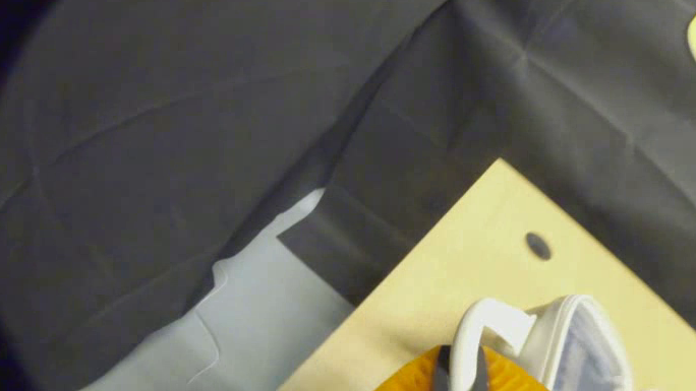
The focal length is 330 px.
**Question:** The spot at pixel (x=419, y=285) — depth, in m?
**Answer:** 0.40

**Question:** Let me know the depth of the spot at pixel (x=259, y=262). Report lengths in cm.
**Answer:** 137

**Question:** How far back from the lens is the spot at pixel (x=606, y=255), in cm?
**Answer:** 55

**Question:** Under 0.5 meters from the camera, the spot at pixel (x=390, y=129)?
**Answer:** No

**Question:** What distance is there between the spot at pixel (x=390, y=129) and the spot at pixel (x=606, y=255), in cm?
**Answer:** 78

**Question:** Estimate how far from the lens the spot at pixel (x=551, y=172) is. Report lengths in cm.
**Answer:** 74

